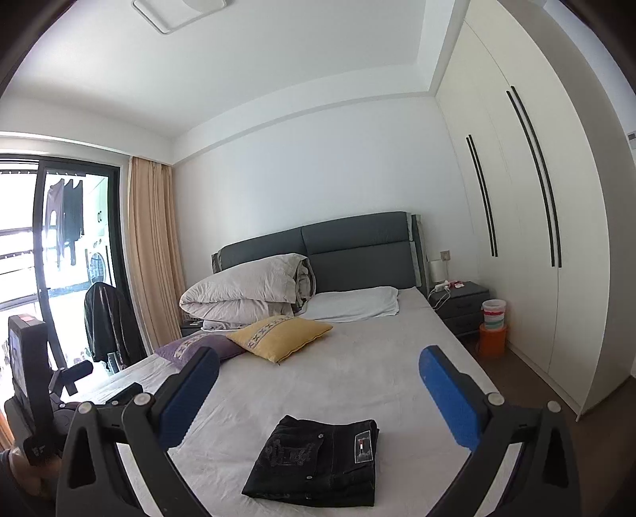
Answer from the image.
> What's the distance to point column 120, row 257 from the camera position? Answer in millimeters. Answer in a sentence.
Point column 120, row 257 lies at roughly 1986mm from the camera.
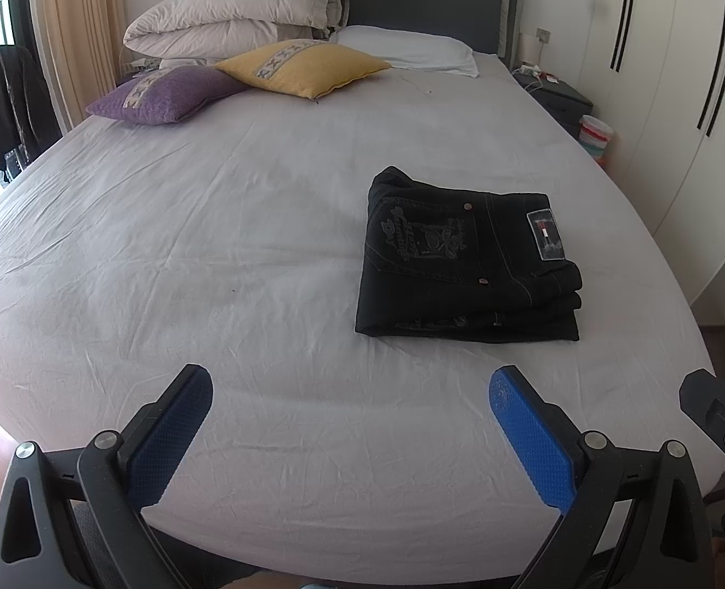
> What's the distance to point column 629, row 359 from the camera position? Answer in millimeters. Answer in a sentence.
Point column 629, row 359 lies at roughly 293mm from the camera.
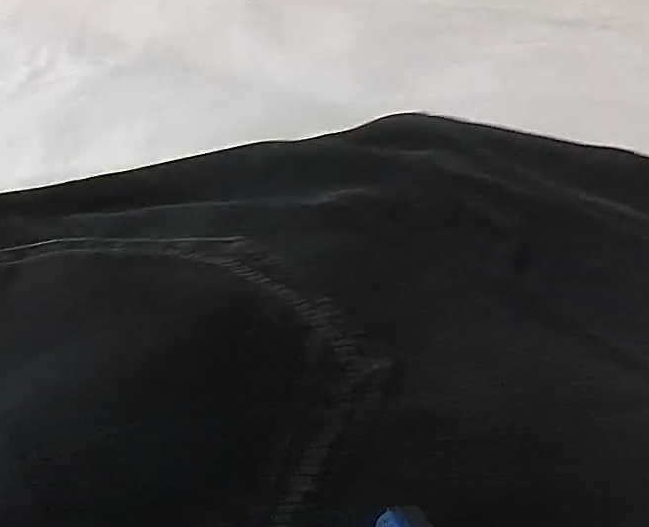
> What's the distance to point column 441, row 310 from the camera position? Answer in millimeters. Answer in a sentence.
Point column 441, row 310 lies at roughly 196mm from the camera.
